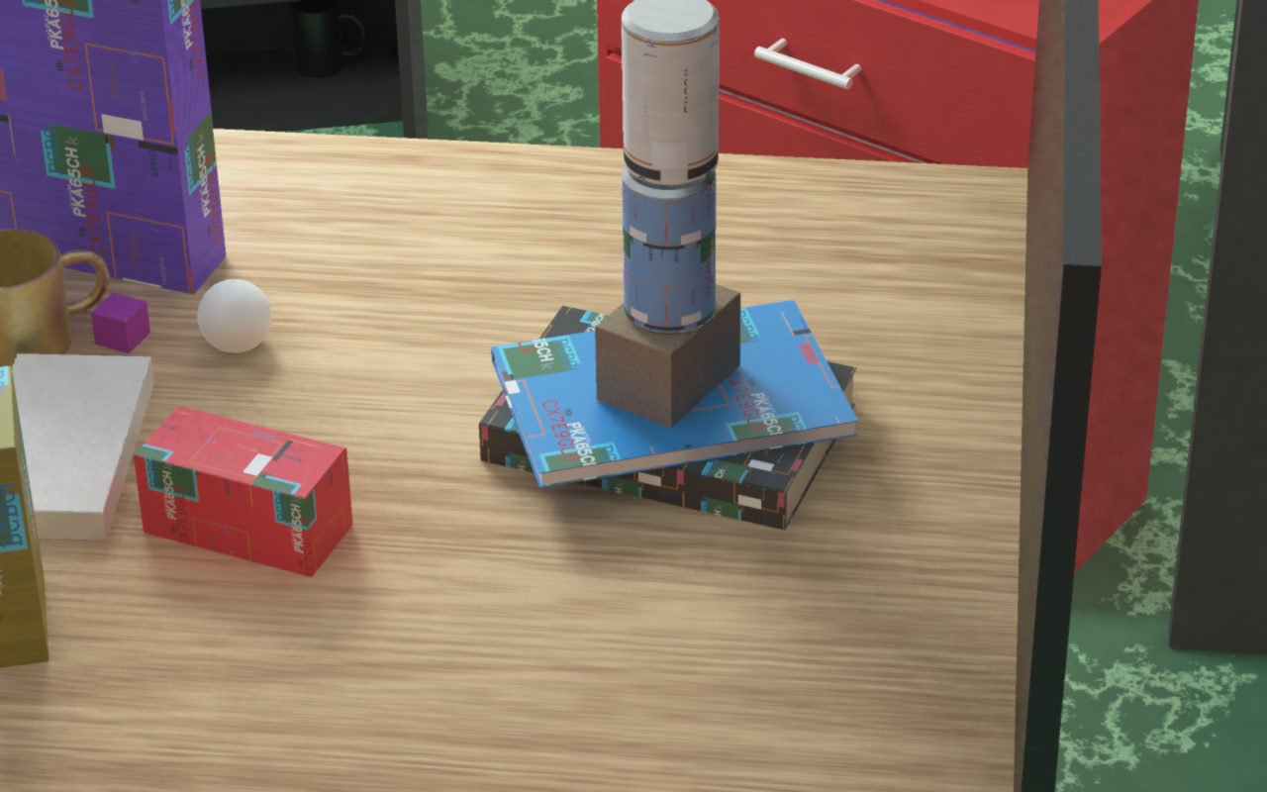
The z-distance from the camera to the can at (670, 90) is 7.1 ft.
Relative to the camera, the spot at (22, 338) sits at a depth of 8.0 ft.
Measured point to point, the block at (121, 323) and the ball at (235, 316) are 0.3 ft apart.
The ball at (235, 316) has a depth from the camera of 8.0 ft.
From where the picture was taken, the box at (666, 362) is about 7.5 ft away.
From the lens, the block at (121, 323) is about 8.1 ft away.
